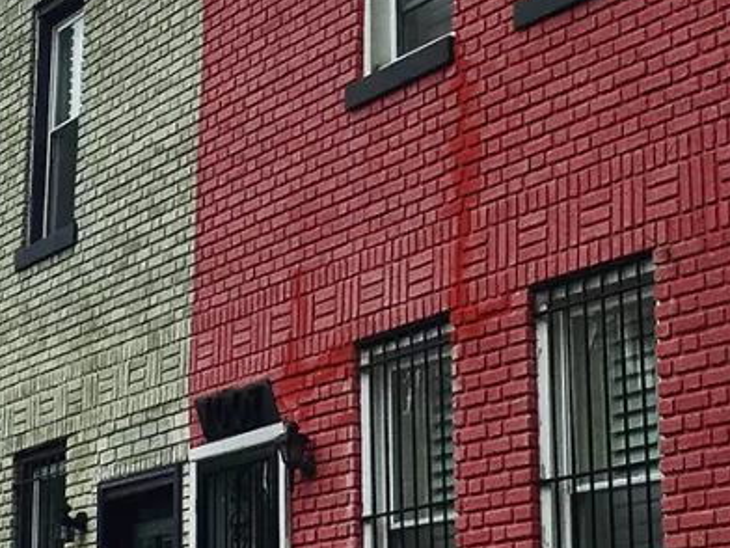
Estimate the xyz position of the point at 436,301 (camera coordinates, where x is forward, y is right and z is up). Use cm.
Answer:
(1140, 35, -13)

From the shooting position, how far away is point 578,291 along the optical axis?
34.9 ft

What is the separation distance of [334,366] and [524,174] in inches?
69.9

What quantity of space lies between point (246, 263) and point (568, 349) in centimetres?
302

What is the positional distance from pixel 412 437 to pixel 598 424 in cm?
148

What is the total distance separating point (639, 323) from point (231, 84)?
4.20m

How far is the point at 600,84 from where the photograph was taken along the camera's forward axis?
10510 mm

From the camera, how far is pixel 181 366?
13798 millimetres

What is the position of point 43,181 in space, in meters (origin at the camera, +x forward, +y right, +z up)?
(16.34, -2.23, 0.64)

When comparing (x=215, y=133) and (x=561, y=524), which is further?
(x=215, y=133)

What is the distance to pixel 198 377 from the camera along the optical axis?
13571mm

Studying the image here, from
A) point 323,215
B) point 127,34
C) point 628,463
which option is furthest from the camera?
point 127,34

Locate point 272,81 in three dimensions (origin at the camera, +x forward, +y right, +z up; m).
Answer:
(13.28, -0.52, 1.09)

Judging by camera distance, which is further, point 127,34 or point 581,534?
point 127,34

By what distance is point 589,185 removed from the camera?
34.4 ft

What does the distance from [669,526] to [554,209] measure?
68.3 inches

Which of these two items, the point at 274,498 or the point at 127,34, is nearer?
the point at 274,498

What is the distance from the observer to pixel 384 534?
11.8m

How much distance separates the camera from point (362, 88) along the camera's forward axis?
12274 millimetres

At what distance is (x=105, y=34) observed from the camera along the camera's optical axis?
50.8ft

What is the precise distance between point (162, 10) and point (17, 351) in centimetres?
276

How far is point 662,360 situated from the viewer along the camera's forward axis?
388 inches

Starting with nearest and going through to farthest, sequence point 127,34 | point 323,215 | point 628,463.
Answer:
point 628,463 → point 323,215 → point 127,34
